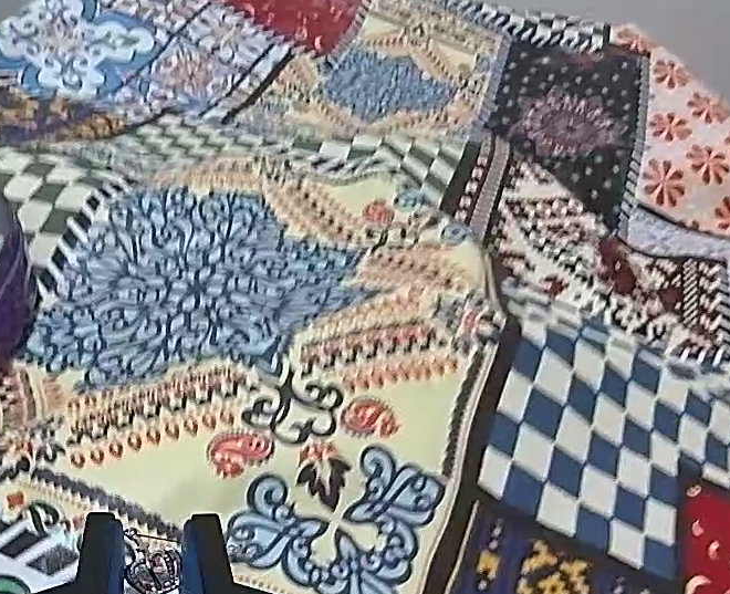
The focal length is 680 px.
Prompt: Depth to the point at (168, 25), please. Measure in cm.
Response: It's 52.0 cm away.

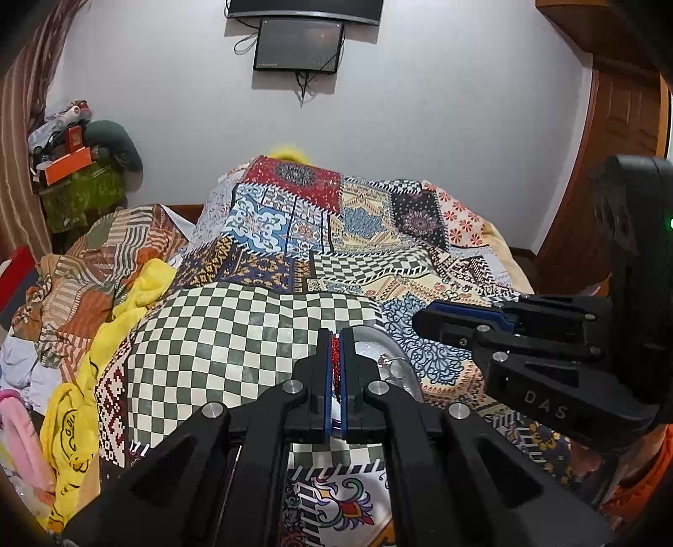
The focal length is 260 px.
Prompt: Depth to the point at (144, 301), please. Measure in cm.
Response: It's 33.0 cm away.

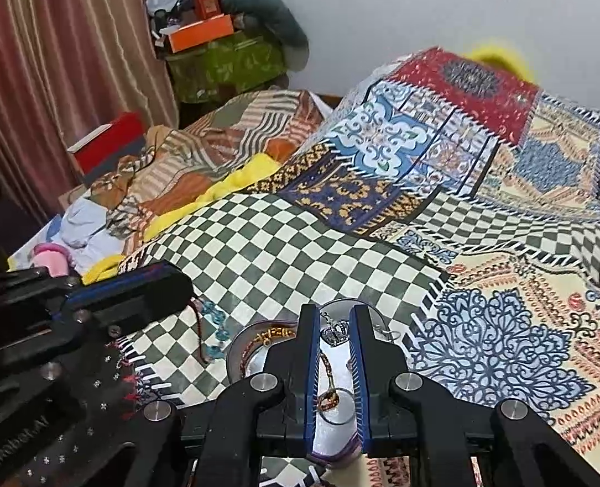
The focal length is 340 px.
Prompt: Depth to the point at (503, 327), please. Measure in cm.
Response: It's 19.8 cm away.

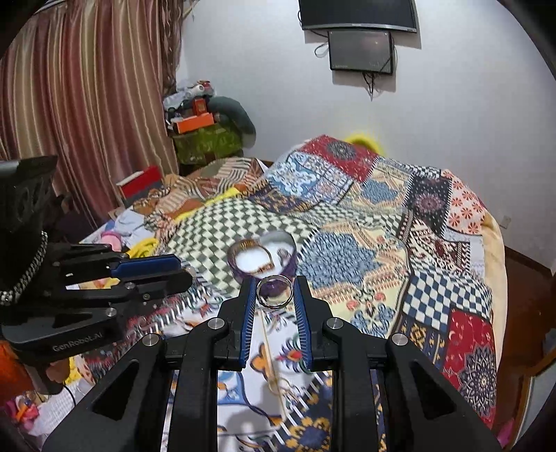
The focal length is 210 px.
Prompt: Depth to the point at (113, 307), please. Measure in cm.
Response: It's 9.2 cm away.

